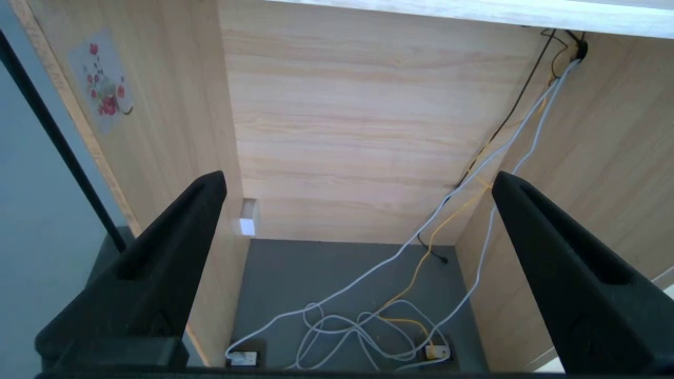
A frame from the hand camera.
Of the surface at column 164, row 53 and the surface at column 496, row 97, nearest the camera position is the surface at column 164, row 53.
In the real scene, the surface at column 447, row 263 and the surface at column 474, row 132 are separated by 0.477 meters, point to point.
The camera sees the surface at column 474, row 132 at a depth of 0.901 meters.
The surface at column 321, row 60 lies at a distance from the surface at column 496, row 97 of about 0.417 meters.
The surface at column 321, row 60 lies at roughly 0.749 meters from the camera.
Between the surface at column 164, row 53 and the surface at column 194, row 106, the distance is 0.126 meters.
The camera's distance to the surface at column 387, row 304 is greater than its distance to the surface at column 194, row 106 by 0.505 meters.
